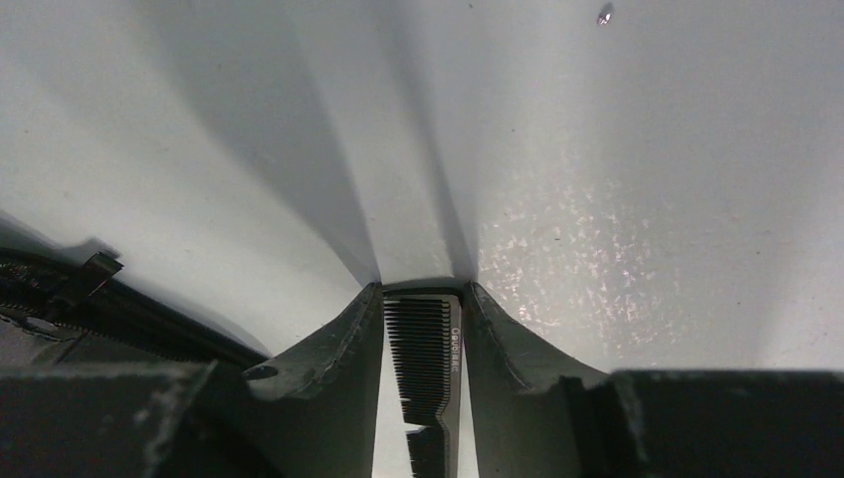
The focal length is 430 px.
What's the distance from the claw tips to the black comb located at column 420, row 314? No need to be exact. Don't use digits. One centimetre
